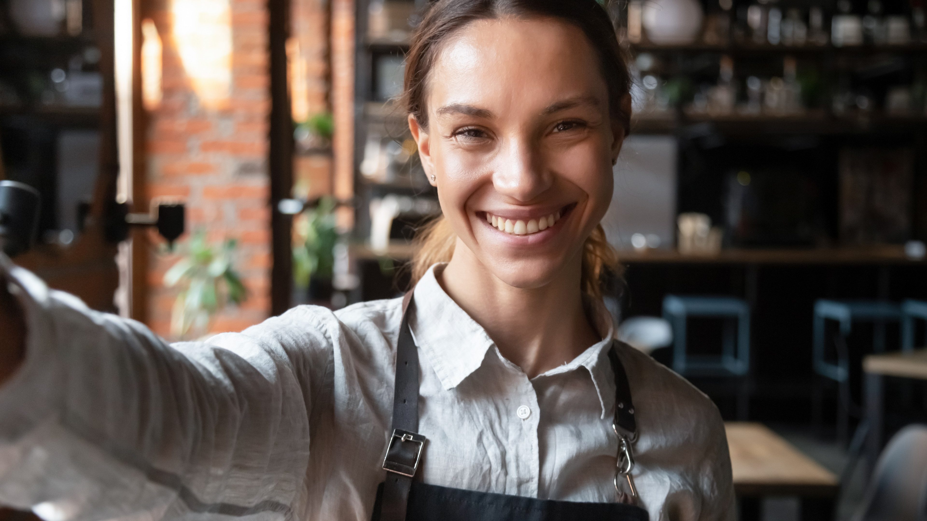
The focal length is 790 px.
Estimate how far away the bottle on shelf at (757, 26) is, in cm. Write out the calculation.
Opposite edges: (757, 4), (756, 43)
Actual size ≈ 31.0 cm
Size in pixels = √((757 - 756)² + (43 - 4)²) = 39 px
Distance = focal length · actual size / size in pixels = 790 · 31.0 / 39 = 627.9 cm
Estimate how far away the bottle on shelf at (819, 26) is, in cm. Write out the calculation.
Opposite edges: (818, 6), (818, 45)
Actual size ≈ 31.2 cm
Size in pixels = 45 - 6 = 39 px
Distance = focal length · actual size / size in pixels = 790 · 31.2 / 39 = 632.0 cm
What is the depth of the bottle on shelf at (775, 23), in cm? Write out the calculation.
Opposite edges: (775, 7), (773, 44)
Actual size ≈ 30.2 cm
Size in pixels = √((775 - 773)² + (44 - 7)²) = 37 px
Distance = focal length · actual size / size in pixels = 790 · 30.2 / 37 = 644.8 cm
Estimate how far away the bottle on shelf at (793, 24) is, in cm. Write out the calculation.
Opposite edges: (793, 8), (793, 45)
Actual size ≈ 29.4 cm
Size in pixels = 45 - 8 = 37 px
Distance = focal length · actual size / size in pixels = 790 · 29.4 / 37 = 627.7 cm
